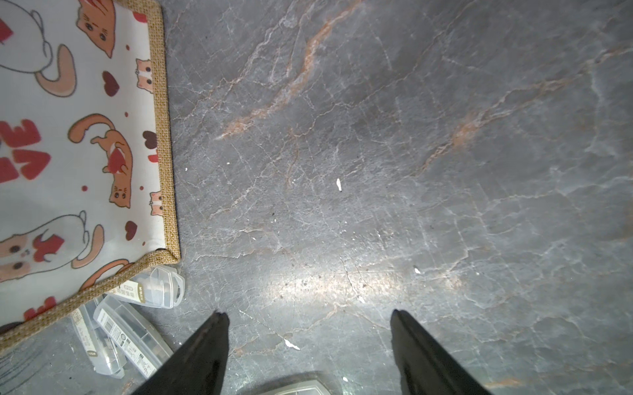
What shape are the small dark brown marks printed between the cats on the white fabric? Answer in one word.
Heart
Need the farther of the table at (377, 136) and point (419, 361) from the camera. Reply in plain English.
Probably the table at (377, 136).
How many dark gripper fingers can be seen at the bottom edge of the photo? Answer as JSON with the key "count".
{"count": 2}
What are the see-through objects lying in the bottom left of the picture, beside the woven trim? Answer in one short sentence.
They are small clear plastic containers.
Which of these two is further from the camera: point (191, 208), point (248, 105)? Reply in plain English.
point (191, 208)
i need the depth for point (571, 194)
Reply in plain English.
12.9 cm, roughly.
